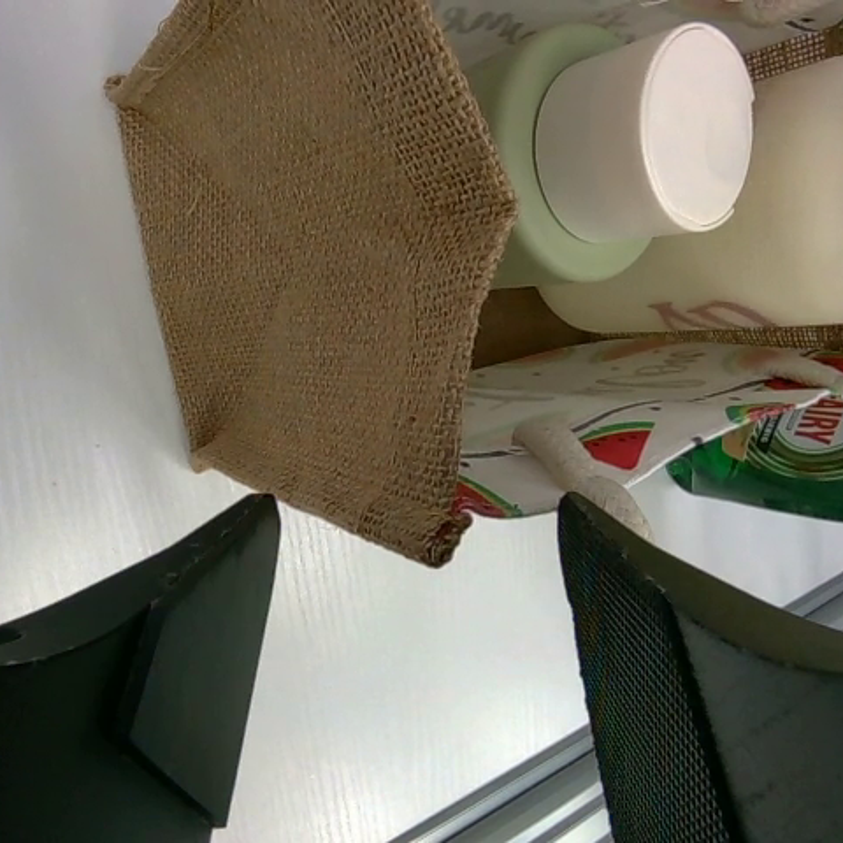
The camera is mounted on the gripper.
> how much do we shift the wrist sideways to center the fingers on the canvas bag at pixel (325, 209)
[cm]
I need to move sideways to line up with the canvas bag at pixel (325, 209), and the move is 2.1 cm to the left.
> sideways offset the dark green bottle vs gripper
[cm]
Compared with the fingertips, the dark green bottle sits off to the side by 20.5 cm to the right.
> if the hand moves 9.9 cm straight ahead, does it still fall short of the canvas bag at pixel (325, 209)
No.
> Teleop check — nudging the hand 30 cm forward, would it still be short of the dark green bottle?
No.
